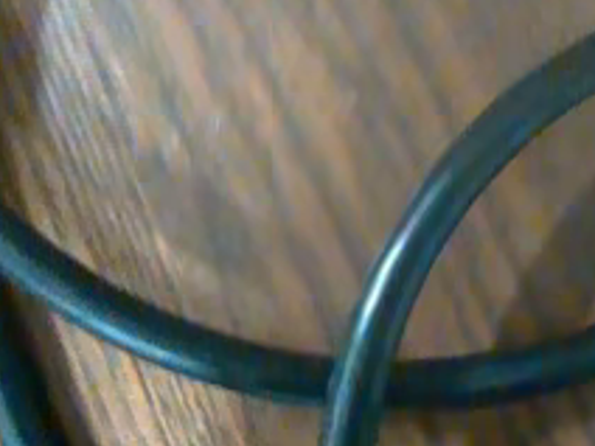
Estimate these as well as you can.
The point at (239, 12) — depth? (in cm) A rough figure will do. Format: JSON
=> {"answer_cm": 11}
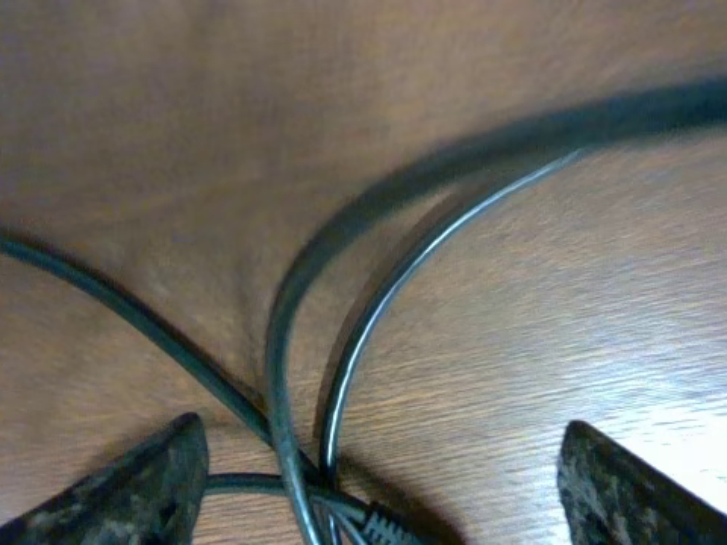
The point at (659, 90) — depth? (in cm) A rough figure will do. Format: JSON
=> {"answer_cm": 13}
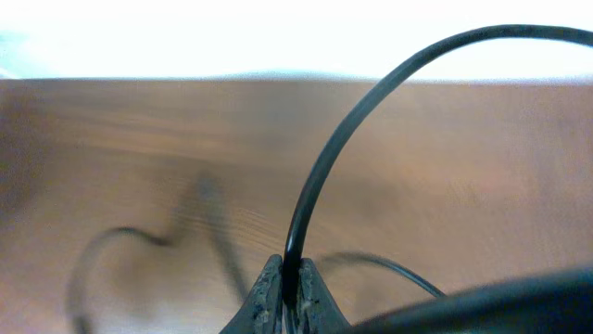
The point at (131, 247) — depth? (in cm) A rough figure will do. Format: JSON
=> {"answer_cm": 46}
